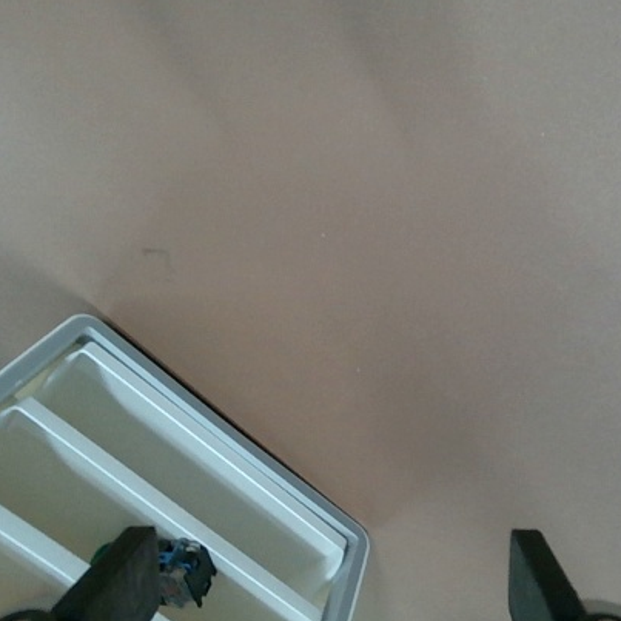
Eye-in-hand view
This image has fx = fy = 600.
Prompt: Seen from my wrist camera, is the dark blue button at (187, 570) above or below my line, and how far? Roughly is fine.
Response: Down by 110 millimetres.

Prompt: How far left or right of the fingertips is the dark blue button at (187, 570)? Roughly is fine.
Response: Left by 111 millimetres.

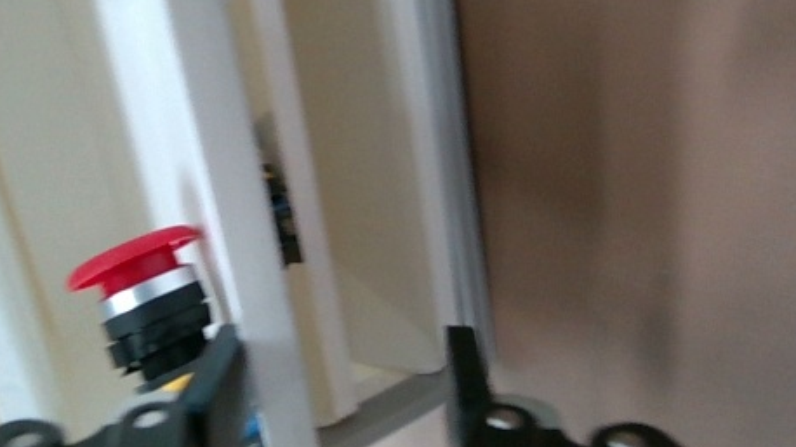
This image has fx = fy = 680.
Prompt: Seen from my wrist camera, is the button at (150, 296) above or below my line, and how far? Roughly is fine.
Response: Up by 22 millimetres.

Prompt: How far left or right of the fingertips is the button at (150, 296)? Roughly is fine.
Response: Left by 48 millimetres.

